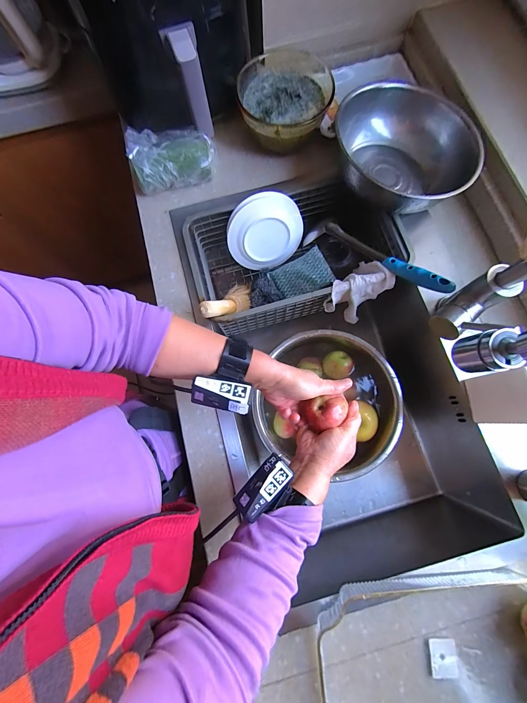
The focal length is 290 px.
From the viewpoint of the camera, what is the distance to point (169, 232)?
0.526 metres

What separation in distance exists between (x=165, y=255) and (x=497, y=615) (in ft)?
2.364

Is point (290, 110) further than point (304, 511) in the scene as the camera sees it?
Yes

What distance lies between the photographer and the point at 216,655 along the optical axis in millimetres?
237

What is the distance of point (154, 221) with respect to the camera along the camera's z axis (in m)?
0.533

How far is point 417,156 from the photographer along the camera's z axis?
1.642ft

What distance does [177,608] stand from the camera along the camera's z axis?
28.2 cm

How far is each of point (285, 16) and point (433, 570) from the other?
892 mm

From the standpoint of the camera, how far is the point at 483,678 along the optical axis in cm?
35.9

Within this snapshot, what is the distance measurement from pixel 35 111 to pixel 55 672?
94.0 centimetres

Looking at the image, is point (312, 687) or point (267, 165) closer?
point (312, 687)

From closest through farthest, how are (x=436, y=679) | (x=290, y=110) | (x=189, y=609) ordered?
(x=189, y=609) → (x=436, y=679) → (x=290, y=110)

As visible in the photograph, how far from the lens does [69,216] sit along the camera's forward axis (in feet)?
2.939

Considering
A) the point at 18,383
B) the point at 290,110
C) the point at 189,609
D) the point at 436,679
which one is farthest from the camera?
the point at 290,110

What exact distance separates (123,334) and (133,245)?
0.885 metres

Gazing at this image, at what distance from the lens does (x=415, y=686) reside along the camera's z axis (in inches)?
14.26

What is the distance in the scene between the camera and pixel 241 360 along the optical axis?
0.343 meters

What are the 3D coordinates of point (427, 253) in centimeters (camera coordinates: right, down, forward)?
(28.4, -17.0, 49.6)

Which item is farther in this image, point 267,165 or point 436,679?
point 267,165

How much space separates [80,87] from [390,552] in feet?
3.489

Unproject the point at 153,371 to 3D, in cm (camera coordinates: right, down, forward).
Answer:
(-12.7, 2.3, 33.1)

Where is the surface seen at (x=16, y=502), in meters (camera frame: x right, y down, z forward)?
(-0.148, 0.091, 0.172)

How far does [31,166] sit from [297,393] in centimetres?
92.1
